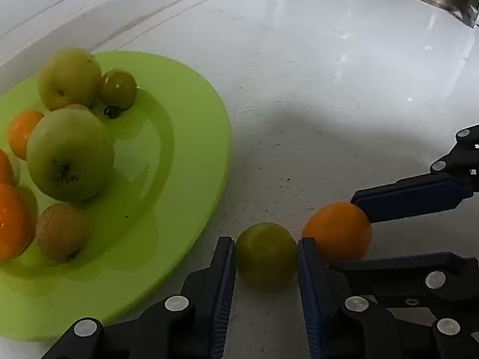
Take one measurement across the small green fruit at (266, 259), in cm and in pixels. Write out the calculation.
Physical span ≈ 3.0 cm
Edge pixels: (264, 222), (268, 290)
Span in the image = √((268 − 264)² + (290 − 222)²) = 68 px
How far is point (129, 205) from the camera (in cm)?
15.2
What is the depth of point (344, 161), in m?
0.191
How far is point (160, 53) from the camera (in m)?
0.260
